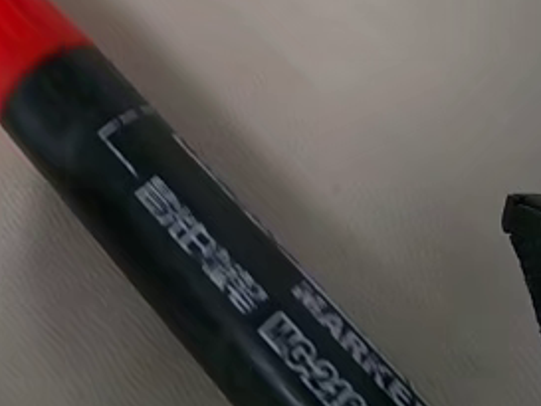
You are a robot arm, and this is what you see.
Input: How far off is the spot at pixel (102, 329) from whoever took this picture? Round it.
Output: 0.11 meters.
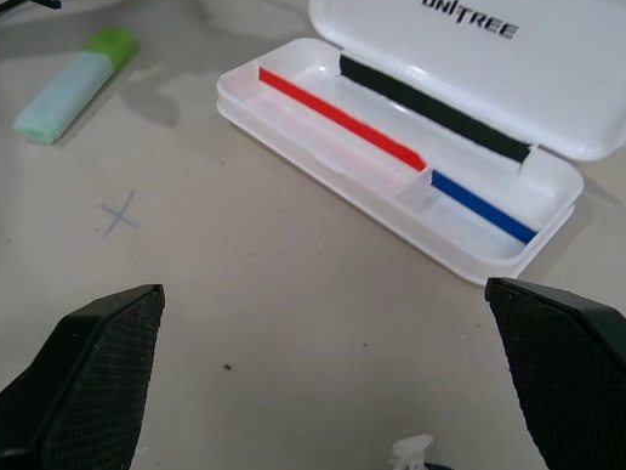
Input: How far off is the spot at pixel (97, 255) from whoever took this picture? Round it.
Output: 0.20 meters.
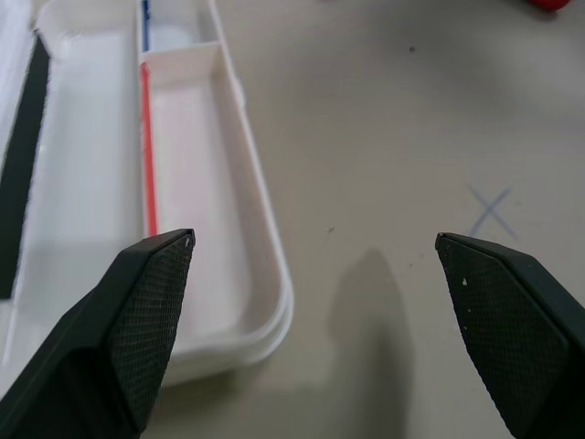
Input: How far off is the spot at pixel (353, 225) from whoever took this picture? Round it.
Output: 0.12 meters.
